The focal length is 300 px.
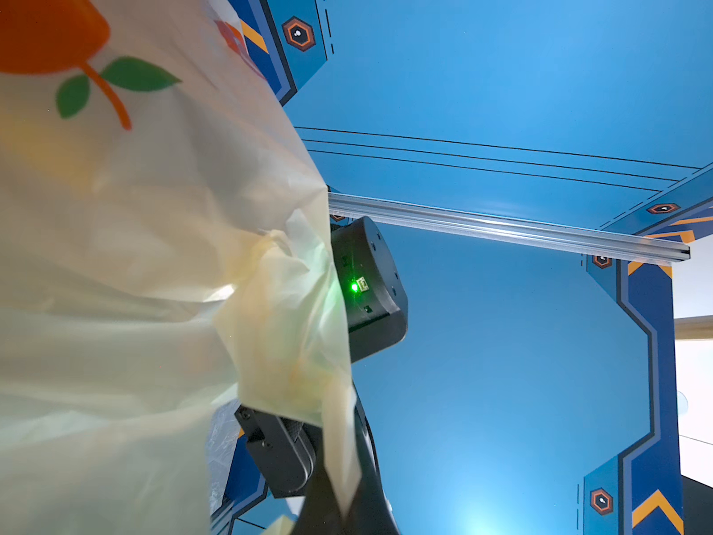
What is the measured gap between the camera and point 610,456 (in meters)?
0.671

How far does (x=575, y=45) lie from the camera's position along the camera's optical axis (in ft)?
1.170

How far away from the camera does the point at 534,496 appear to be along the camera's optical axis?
66.5cm

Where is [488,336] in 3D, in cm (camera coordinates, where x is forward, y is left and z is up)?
(74.7, -31.9, -15.7)

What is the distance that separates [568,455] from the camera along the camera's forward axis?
0.677 meters

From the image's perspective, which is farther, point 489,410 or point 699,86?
point 489,410

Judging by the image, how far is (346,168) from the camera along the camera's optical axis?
69.6cm

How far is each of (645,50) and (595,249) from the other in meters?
0.512

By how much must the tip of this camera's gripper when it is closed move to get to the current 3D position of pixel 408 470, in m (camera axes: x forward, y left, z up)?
(0.599, -0.123, -0.381)

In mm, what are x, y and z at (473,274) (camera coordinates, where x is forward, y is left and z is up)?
(784, -298, -15)

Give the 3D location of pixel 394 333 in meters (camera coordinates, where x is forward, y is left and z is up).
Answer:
(0.162, -0.020, -0.033)

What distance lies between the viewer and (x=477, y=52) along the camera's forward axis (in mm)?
384

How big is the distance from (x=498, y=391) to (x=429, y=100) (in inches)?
23.97

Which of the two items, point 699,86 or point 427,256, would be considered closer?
point 699,86

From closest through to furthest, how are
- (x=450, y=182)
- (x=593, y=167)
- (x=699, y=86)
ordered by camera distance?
(x=699, y=86), (x=593, y=167), (x=450, y=182)

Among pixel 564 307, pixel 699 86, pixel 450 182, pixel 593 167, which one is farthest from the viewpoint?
pixel 564 307

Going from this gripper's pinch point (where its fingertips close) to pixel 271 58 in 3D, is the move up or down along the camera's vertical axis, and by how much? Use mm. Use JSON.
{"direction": "up", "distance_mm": 347}

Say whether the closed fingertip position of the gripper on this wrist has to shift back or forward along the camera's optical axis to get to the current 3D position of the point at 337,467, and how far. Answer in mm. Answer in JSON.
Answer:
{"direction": "back", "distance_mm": 23}

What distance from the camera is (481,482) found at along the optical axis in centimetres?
67.8

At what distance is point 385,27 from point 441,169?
30.8 cm

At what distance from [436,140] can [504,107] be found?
12.4 centimetres

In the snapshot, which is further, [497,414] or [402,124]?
[497,414]

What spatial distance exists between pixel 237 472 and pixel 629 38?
3.193ft

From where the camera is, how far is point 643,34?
33.4cm

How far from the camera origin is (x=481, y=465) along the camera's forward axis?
68.5 cm

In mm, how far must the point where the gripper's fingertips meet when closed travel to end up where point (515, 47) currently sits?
453

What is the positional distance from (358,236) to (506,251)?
74.0 centimetres
